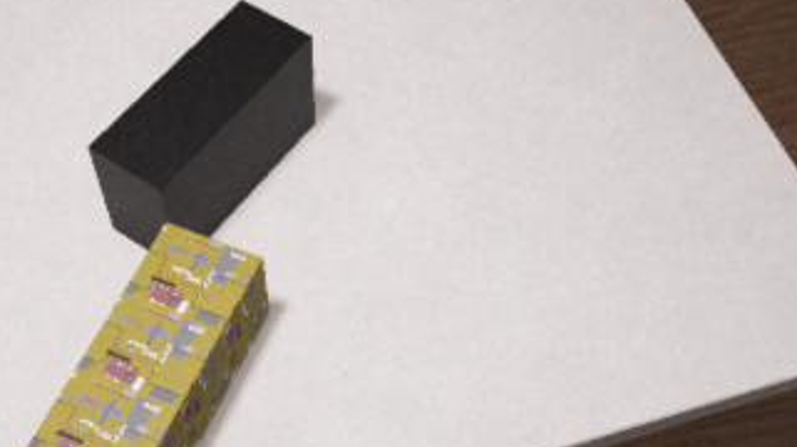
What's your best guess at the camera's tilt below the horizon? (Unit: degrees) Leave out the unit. 55
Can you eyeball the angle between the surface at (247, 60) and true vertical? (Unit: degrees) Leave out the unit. 90
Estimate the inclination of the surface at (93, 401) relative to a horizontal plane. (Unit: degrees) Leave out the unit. 0
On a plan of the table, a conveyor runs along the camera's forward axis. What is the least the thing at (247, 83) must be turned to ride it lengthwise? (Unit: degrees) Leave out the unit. 31
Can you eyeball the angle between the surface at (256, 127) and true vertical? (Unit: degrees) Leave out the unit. 0
